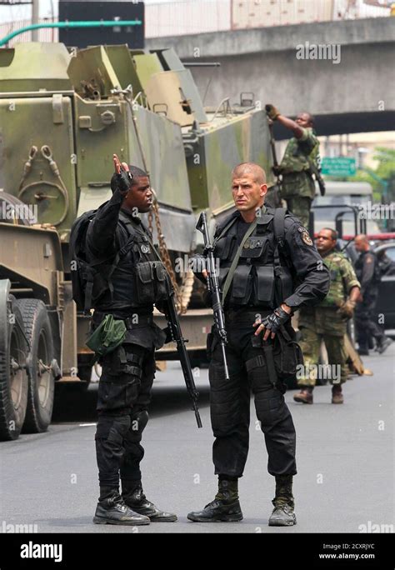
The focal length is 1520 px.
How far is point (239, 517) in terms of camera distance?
26.3 ft

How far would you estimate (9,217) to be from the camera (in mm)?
12906

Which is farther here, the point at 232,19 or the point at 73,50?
the point at 232,19

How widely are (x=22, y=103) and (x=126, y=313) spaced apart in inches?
263

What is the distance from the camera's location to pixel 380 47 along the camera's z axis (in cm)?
3184

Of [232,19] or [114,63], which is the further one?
[232,19]

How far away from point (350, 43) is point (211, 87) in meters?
3.45

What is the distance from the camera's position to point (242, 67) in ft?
107

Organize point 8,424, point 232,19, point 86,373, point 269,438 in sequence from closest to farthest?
point 269,438
point 8,424
point 86,373
point 232,19

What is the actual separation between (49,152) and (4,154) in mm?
447

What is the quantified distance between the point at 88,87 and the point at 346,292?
3423 mm

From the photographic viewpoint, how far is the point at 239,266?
315 inches

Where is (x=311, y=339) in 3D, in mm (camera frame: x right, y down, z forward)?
(1178, 565, 15742)

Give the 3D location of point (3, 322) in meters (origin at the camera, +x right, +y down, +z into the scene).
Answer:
(-1.50, 0.29, 11.75)

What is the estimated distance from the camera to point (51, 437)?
1232 centimetres

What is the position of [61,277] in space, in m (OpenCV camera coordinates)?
(-1.20, -0.07, 13.44)

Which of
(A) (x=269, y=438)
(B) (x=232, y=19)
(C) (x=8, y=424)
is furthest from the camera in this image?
(B) (x=232, y=19)

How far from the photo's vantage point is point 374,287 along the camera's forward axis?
81.0ft

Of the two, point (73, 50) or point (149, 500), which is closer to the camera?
point (149, 500)

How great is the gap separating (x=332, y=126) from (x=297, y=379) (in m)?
21.0

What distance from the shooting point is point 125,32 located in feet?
123

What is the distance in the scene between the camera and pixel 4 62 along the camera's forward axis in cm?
1528

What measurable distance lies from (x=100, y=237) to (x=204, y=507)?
1730mm
